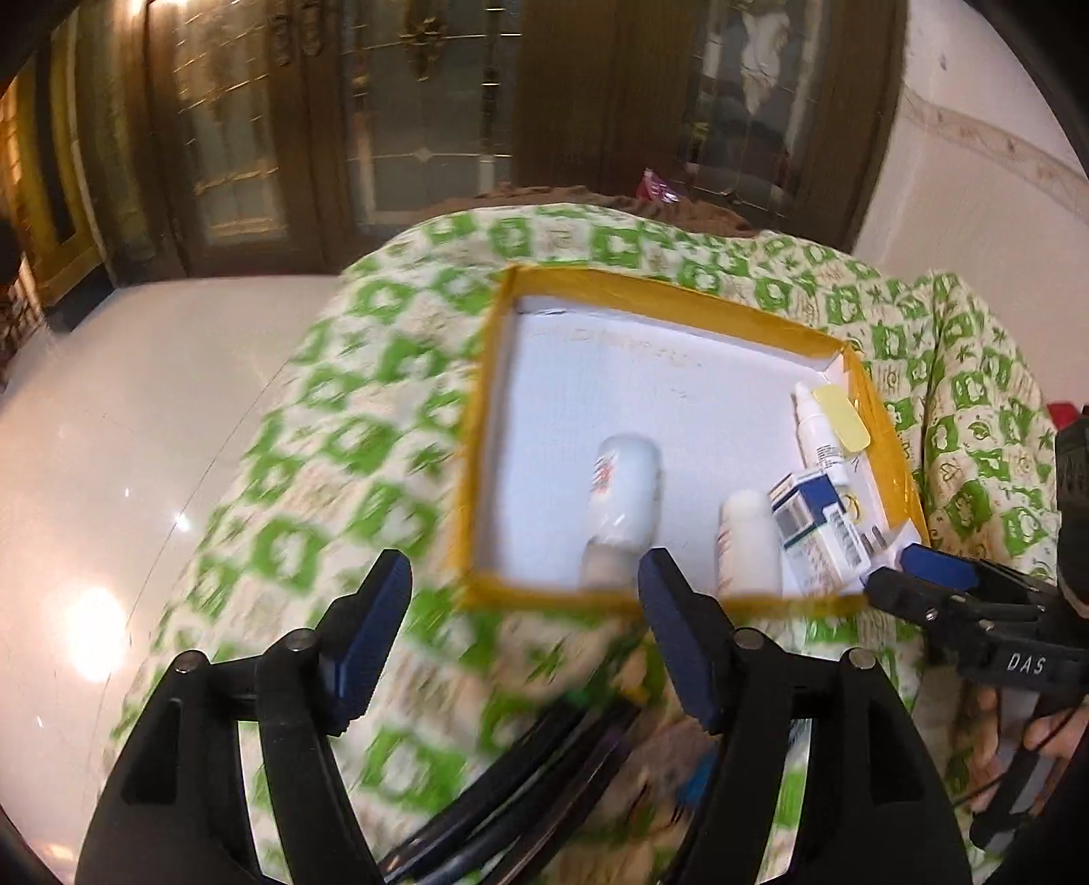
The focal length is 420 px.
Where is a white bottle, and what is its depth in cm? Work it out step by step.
Position in the image: (625, 489)
Endpoints: (588, 508), (658, 517)
Apparent span = sqrt((658 - 588)^2 + (517 - 508)^2) = 71 px
Physical span: about 3.8 cm
Depth = focal length * physical span / apparent span = 420 * 3.8 / 71 = 22.5 cm
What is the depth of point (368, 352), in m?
0.269
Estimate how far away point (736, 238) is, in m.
0.502
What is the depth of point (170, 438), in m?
0.824
